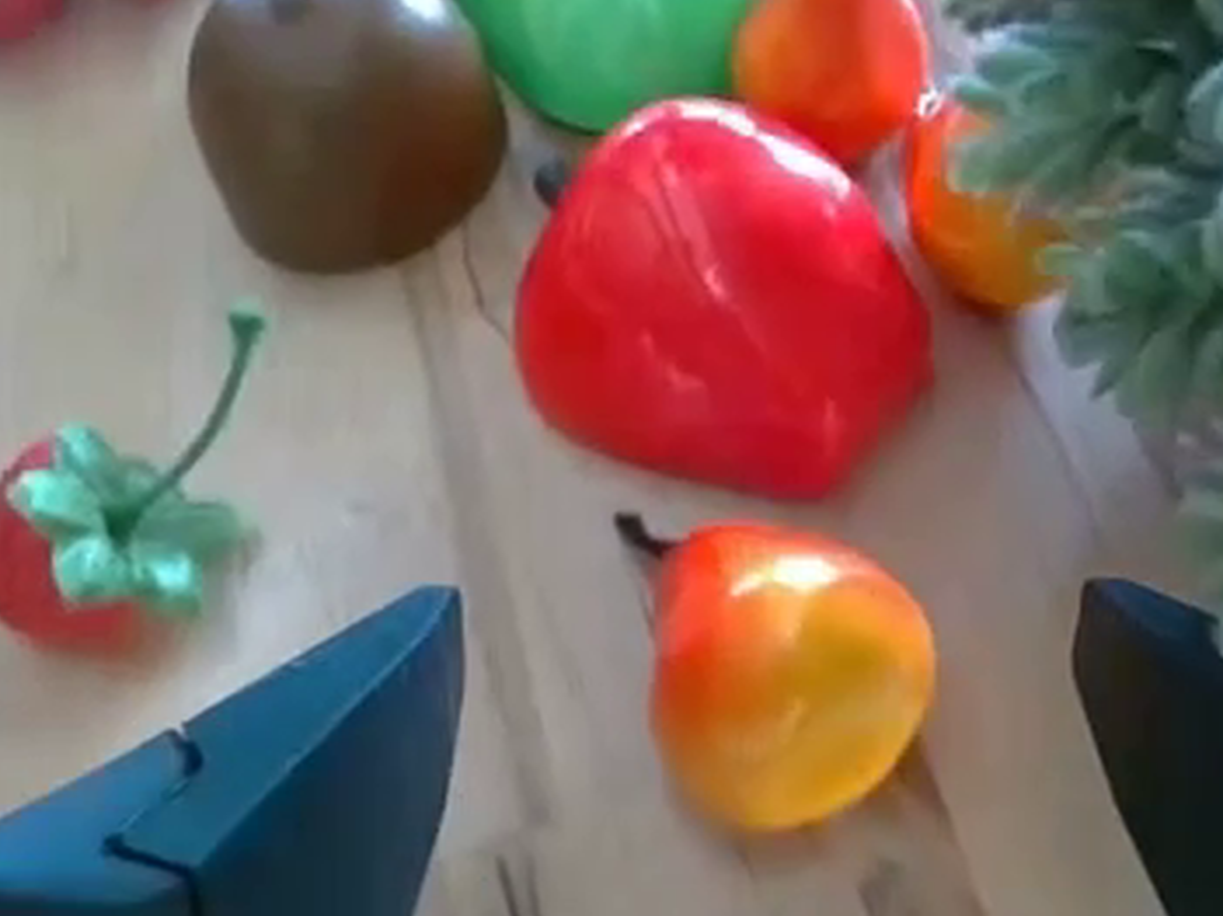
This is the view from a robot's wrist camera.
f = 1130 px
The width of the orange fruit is 1.2 in.
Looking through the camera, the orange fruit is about 4.5 in away.
